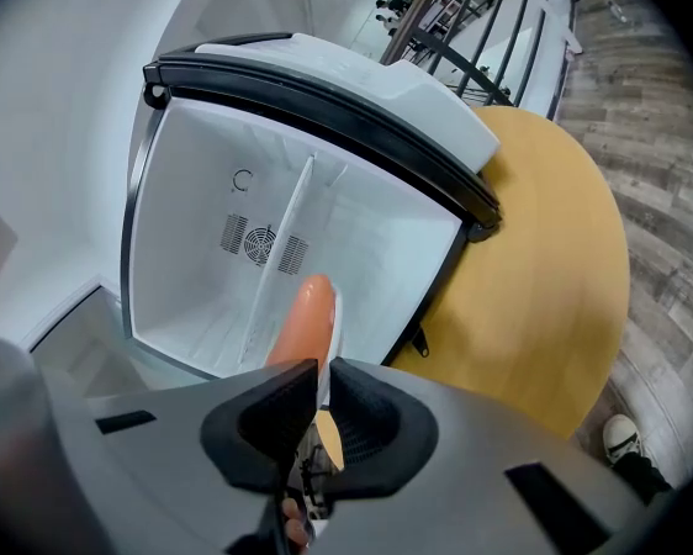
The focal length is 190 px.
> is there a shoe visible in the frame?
Yes, at the lower right.
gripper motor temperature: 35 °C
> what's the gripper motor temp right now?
The gripper motor is at 35 °C.
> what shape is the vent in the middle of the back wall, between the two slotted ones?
round
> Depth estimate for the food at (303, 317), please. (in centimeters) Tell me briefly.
About 12.7 centimetres.
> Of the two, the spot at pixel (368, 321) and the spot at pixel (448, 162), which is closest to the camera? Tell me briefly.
Should be the spot at pixel (448, 162).
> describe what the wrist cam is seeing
A gripper holds an orange, rounded-tip object in front of an open white compartment with a divider and vents, next to a wooden round-edged table.
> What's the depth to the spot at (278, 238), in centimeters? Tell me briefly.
Close to 23.3 centimetres.
